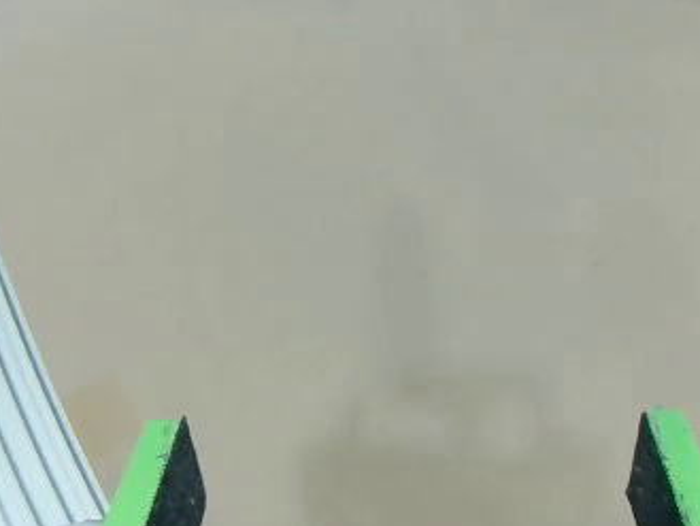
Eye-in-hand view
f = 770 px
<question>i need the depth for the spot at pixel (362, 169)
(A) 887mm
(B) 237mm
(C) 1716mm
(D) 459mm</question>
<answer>(D)</answer>
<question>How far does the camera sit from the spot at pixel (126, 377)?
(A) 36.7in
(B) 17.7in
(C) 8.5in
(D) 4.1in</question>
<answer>(B)</answer>
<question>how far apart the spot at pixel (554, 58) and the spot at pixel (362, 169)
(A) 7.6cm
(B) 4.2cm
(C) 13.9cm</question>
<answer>(C)</answer>
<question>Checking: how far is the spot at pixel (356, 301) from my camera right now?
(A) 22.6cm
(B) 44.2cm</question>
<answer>(B)</answer>
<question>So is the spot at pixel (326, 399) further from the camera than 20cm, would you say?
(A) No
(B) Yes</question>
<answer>(B)</answer>
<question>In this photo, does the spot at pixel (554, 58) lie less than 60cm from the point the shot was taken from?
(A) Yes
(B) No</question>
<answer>(A)</answer>
